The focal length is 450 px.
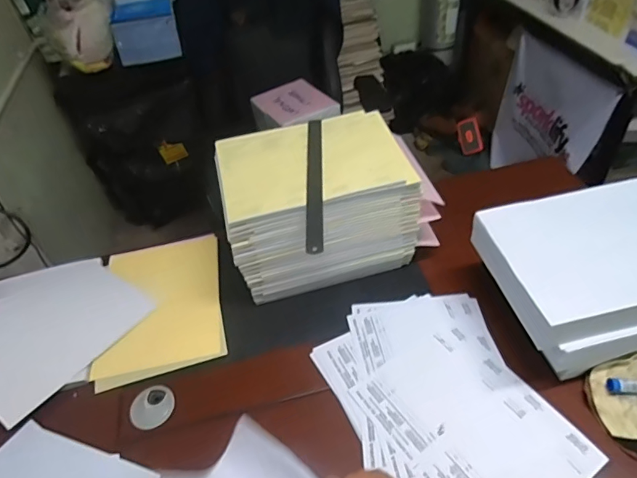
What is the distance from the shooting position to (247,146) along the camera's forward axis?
78.4 cm

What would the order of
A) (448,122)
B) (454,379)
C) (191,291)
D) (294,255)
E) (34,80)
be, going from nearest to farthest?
(454,379) < (294,255) < (191,291) < (34,80) < (448,122)

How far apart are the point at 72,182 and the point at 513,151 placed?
5.953 ft

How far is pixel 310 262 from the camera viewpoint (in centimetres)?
76.9

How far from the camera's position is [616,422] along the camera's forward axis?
61.2 centimetres

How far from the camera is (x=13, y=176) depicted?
1397 mm

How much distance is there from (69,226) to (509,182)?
1.448 meters

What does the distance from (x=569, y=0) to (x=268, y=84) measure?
1136 mm

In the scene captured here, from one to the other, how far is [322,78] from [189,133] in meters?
0.579

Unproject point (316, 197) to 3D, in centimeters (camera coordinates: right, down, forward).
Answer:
(-0.3, -6.3, 68.8)

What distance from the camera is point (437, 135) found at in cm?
225.5

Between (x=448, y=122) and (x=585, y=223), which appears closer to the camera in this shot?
(x=585, y=223)

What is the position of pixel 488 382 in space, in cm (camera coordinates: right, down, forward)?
(25.3, 21.4, 67.2)

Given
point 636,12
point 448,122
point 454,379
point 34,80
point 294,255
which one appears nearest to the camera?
point 454,379

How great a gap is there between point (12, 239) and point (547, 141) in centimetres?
182.1

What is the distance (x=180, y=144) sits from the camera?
1.768m

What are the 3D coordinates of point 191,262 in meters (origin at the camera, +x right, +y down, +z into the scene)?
(-0.246, 0.045, 0.880)

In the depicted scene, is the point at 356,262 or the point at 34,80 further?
the point at 34,80

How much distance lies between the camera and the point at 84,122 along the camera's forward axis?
5.739 feet

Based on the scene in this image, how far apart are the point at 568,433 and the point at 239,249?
535mm

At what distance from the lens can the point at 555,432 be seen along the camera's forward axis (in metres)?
0.617

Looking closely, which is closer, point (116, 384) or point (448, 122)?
point (116, 384)

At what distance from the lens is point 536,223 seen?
0.731 m
